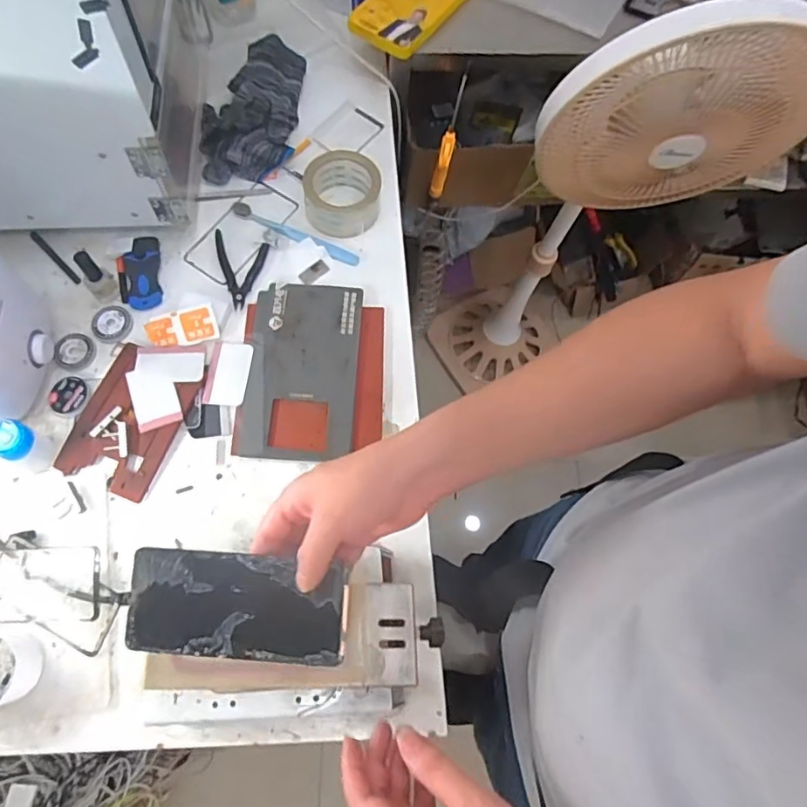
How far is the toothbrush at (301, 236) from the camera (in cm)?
74.9
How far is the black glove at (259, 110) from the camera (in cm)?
79.8
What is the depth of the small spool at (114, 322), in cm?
69.9
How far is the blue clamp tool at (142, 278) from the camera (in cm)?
72.4
